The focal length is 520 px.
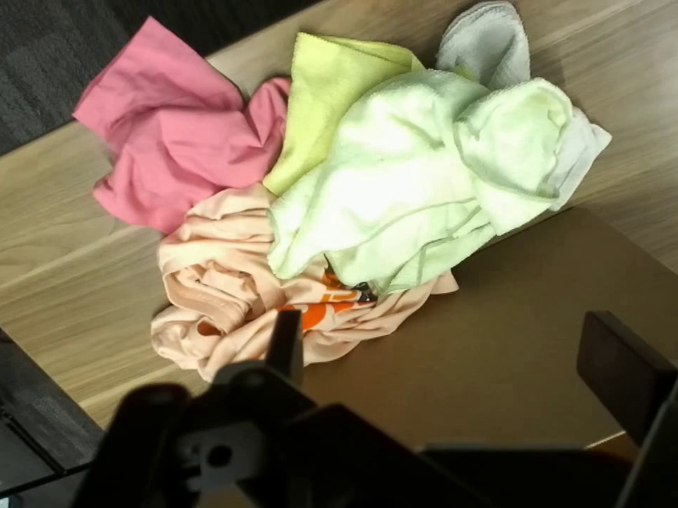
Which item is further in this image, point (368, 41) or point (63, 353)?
point (63, 353)

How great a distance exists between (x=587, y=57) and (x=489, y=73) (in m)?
0.103

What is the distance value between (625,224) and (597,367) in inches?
19.81

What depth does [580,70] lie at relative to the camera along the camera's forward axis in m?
0.492

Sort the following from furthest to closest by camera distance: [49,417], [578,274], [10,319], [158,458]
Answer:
1. [49,417]
2. [10,319]
3. [578,274]
4. [158,458]

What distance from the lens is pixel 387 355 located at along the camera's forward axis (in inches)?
21.58

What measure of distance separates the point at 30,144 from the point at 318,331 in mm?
323

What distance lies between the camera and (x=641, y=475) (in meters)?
0.076

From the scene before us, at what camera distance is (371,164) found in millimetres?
444

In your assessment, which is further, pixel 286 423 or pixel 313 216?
pixel 313 216

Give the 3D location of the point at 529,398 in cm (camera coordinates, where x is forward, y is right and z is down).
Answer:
(43.5, 16.1, 12.3)

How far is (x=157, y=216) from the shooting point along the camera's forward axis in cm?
50.5

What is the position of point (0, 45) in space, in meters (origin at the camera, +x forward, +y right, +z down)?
(1.097, -0.709, -0.437)

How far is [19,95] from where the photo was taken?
1.148 metres

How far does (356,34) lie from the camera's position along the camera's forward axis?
45.6 cm

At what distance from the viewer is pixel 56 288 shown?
21.50 inches

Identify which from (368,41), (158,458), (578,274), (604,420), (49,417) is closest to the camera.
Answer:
(158,458)

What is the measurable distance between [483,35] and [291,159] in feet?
0.657

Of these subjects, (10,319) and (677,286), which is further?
(10,319)

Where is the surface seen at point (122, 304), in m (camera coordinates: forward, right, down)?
(0.563, -0.234, 0.055)

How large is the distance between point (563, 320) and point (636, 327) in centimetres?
6.0

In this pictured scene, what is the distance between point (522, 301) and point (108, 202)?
1.326ft

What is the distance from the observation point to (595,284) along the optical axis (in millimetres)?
501
